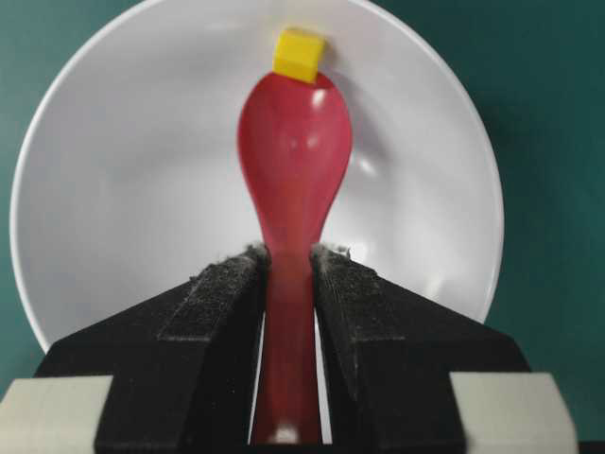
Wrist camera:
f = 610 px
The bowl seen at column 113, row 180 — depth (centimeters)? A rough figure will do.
About 22 centimeters from the camera.
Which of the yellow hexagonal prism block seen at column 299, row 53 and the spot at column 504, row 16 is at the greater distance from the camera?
The spot at column 504, row 16 sits farther back.
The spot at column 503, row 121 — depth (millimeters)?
About 248 millimeters from the camera.
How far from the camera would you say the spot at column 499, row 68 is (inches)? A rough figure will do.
Approximately 10 inches.
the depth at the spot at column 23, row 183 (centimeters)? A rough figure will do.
Looks like 19 centimeters.
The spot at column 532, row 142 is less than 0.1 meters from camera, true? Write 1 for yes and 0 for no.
0
